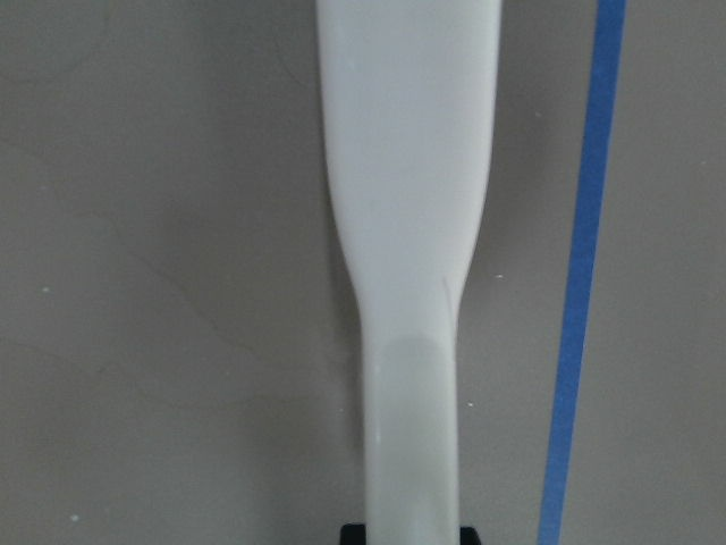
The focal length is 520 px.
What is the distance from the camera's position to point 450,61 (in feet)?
0.514

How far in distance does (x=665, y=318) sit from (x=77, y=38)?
0.794 feet

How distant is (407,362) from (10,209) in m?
0.152

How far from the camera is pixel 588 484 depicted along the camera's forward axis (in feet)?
0.764

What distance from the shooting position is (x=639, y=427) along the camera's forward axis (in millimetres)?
227

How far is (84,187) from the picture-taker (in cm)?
18.8

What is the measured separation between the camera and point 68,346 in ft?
0.668

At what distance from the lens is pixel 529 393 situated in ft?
0.719

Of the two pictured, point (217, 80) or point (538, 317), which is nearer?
point (217, 80)

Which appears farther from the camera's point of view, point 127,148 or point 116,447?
point 116,447

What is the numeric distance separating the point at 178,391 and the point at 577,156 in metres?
0.179

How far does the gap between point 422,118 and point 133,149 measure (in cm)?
10.3

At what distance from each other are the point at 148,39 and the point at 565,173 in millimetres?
154

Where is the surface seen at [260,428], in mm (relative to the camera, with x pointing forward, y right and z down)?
(217, -43, 65)

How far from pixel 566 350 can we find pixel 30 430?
0.725 feet

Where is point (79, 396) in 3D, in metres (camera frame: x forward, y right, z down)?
(0.209, -0.114, 0.050)

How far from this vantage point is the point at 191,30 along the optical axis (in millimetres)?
176

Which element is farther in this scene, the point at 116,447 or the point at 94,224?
the point at 116,447

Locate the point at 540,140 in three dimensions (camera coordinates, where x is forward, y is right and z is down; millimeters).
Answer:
(191, 64, -48)

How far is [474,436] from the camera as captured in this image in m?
0.224

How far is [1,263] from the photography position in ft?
0.635
